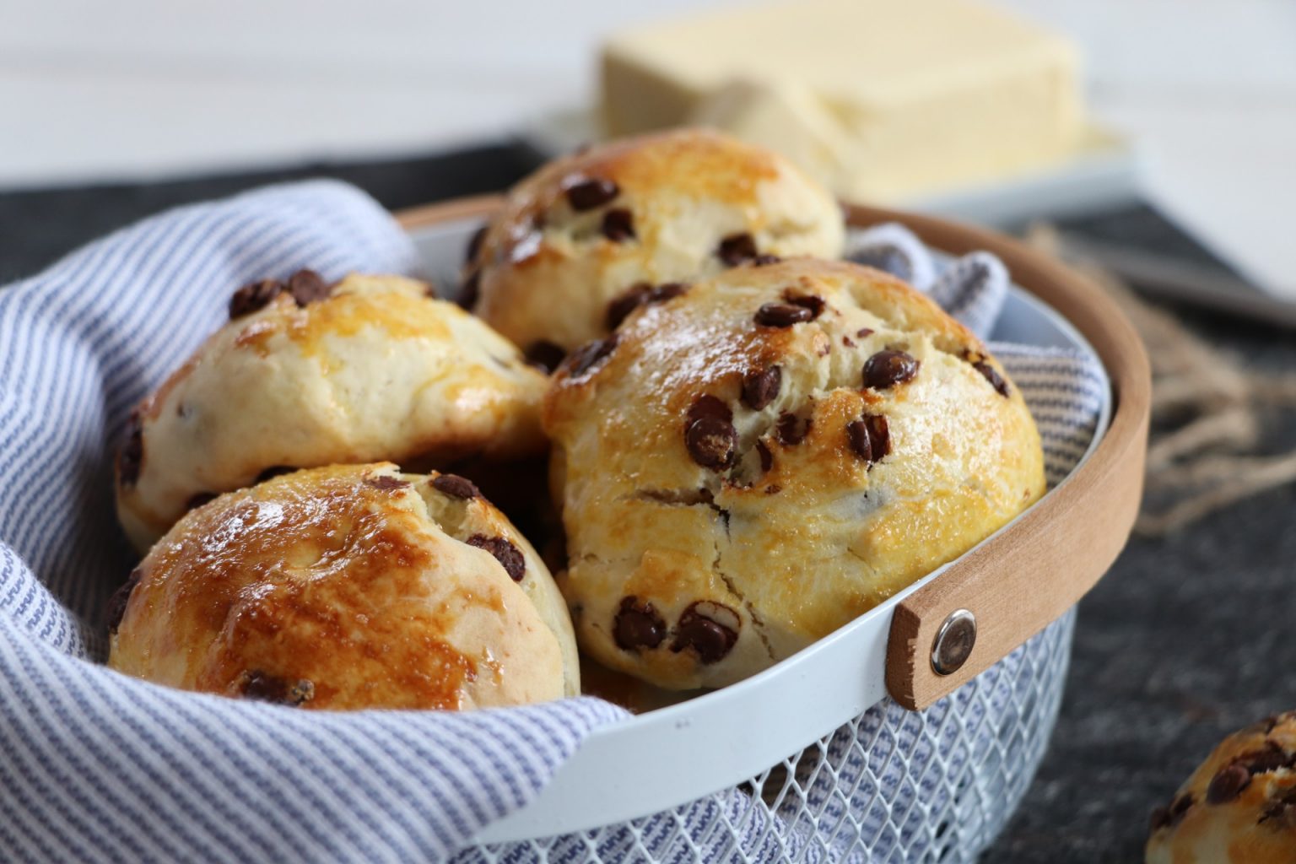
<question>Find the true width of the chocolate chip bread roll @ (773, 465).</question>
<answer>roughly 0.083 m</answer>
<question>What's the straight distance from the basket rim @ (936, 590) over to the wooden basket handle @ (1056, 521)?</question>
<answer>Straight line: 0.032 m.</answer>
